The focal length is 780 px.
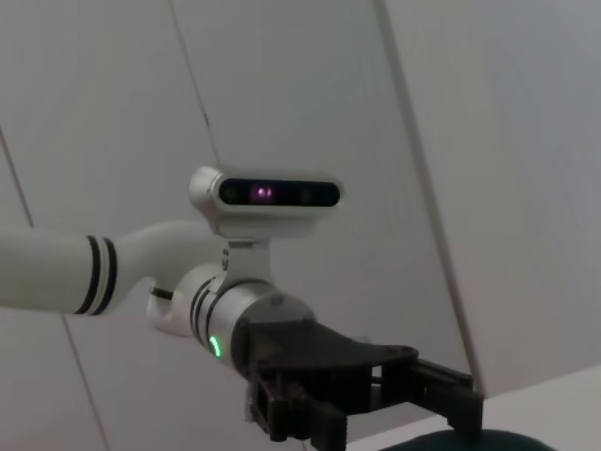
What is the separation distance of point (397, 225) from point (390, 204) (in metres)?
0.041

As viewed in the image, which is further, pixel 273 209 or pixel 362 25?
pixel 362 25

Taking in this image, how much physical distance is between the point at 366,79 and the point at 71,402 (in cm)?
77.8

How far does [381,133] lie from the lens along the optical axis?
1.395 m

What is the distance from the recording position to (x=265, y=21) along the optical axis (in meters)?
1.344

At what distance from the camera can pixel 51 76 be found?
1.323 m

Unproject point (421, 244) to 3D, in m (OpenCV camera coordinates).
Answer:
(0.226, 0.036, 1.443)

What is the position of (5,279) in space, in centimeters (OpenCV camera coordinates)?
(-19.3, 3.6, 53.4)

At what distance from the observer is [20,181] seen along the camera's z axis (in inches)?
53.40

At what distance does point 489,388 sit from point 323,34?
27.13 inches

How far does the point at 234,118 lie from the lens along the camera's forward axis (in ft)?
4.498

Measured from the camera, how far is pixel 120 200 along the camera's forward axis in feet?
4.519

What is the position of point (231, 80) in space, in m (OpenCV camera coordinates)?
(-0.118, -0.250, 1.359)

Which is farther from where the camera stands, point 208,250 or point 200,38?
point 200,38

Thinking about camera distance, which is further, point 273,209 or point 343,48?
point 343,48

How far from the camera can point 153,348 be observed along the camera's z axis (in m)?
1.430

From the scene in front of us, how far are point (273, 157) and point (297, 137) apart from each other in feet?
0.182

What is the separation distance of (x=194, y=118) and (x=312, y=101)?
206 millimetres

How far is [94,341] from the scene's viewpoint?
1421mm

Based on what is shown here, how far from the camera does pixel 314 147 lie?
139.3 cm

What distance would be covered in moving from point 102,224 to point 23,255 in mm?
858
